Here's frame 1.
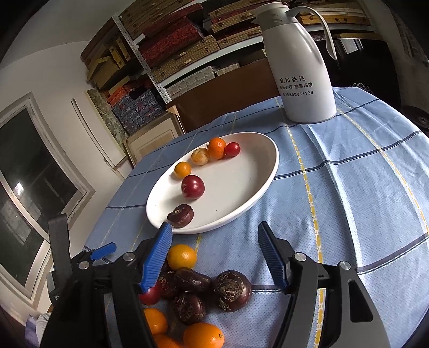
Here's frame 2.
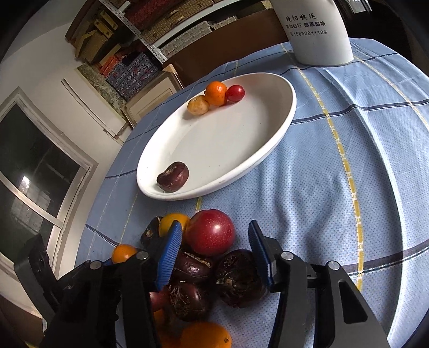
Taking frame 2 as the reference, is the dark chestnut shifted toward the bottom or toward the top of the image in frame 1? toward the bottom
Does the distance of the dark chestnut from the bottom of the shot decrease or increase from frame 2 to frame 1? decrease
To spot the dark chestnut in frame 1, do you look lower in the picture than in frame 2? yes
